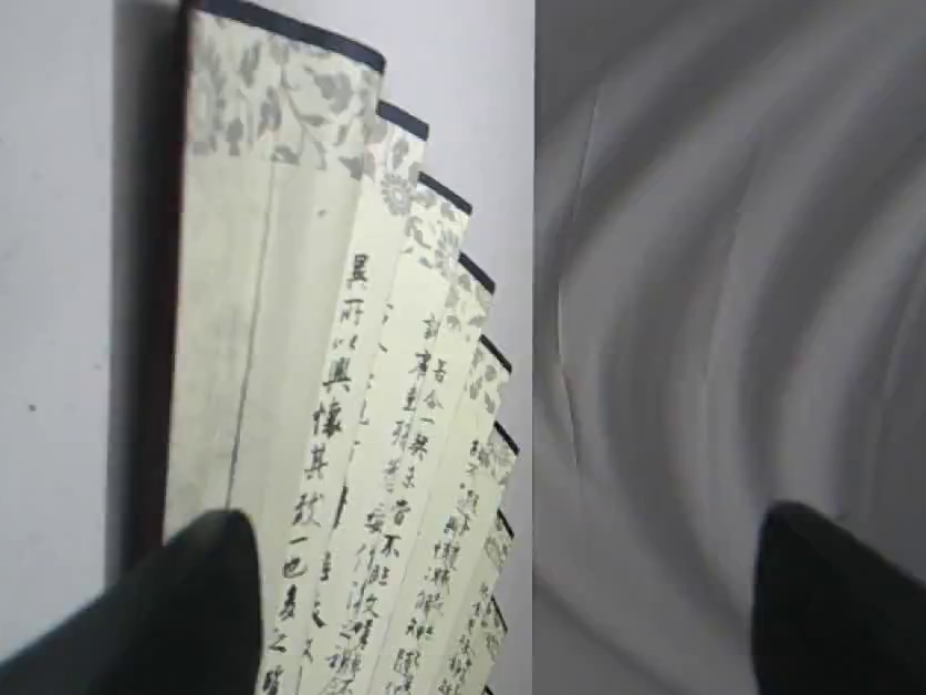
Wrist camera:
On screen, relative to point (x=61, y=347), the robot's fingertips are lower.
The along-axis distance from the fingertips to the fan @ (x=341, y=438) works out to 13 cm.
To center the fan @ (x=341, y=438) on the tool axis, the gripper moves 4 cm left and 4 cm down.
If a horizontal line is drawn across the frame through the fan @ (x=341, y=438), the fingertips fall below it.
